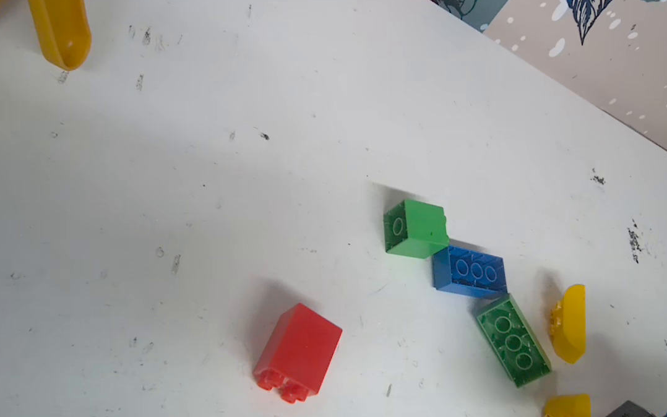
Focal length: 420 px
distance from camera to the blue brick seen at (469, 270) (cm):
33.1
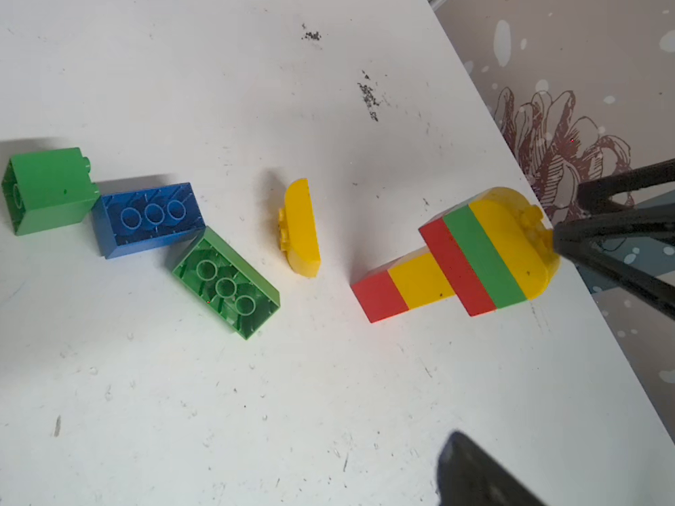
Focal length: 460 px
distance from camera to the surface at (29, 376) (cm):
20.3
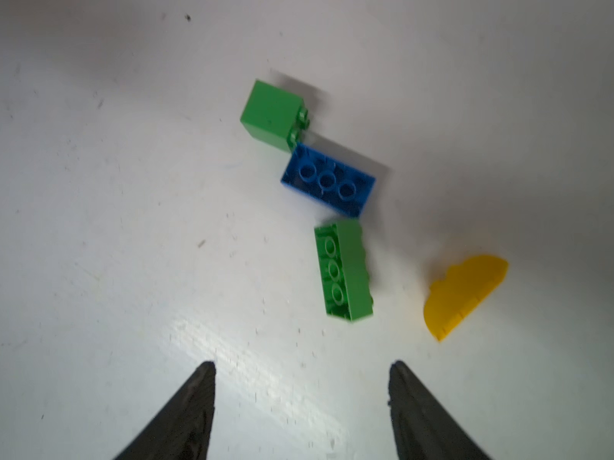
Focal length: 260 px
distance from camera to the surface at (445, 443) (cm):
6.2
